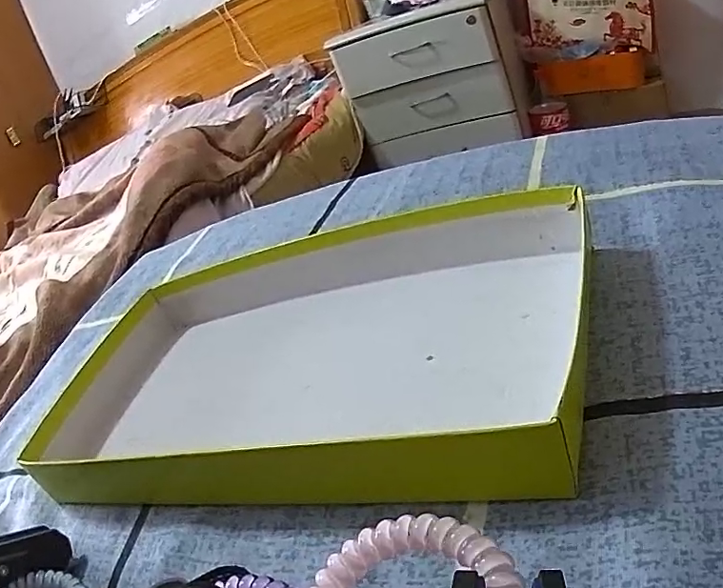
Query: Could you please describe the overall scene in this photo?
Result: The photo shows a bedroom, with a shallow open container resting on a blue patterned cloth in the foreground. Behind it are an unmade bed with rumpled bedding and a pale chest of drawers. A few coiled items are partly visible along the bottom edge.
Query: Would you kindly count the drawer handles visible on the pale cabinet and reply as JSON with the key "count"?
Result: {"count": 2}
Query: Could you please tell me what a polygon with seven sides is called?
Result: A heptagon.
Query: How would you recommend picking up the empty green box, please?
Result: Gently grip one side wall.
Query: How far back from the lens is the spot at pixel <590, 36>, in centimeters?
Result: around 140.3 centimetres
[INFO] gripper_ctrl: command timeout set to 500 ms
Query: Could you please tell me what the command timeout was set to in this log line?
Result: The command timeout was set to 500 ms.
